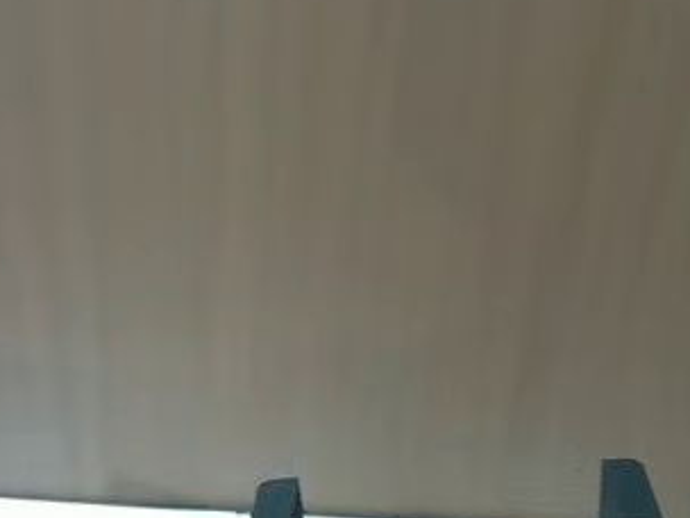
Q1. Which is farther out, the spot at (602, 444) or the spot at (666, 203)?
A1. The spot at (602, 444)

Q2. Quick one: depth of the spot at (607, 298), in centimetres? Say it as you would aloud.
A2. Forty-five centimetres

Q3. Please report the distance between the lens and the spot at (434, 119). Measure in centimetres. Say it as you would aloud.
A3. Forty-one centimetres

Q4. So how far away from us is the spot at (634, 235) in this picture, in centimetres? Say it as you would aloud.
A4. Forty-three centimetres

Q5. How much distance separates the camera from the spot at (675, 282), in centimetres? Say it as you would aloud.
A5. Forty-four centimetres

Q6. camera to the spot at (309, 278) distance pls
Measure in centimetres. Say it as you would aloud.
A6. Forty-six centimetres

